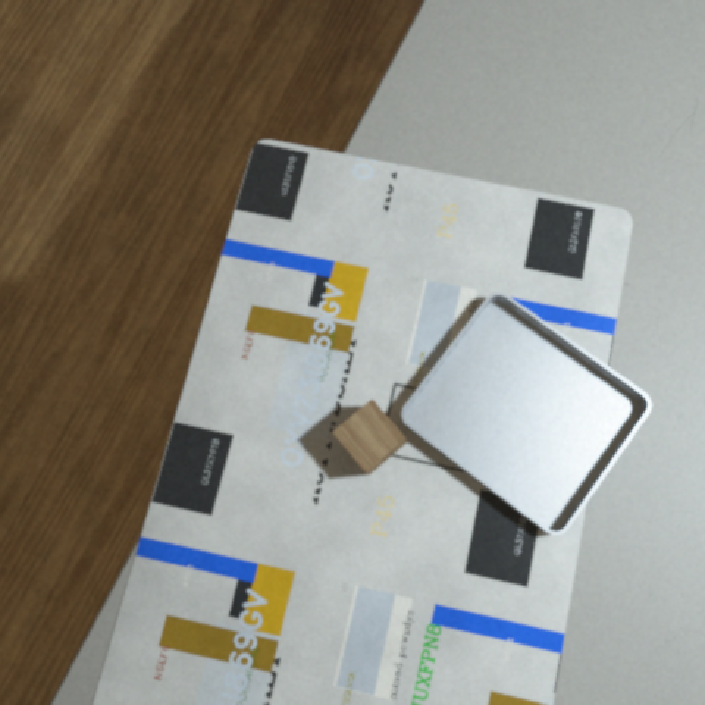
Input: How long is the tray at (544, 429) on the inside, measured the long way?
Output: 124 mm
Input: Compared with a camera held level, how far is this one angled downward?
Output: 77°
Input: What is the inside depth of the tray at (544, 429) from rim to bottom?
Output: 14 mm
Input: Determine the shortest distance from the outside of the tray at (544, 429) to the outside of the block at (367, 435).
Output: 6 mm
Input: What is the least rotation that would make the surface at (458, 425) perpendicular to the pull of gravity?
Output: 0°
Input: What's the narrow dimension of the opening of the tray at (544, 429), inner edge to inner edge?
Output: 106 mm
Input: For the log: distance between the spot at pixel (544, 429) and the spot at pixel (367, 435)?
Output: 118 mm
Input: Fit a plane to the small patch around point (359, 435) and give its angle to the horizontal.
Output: 0°
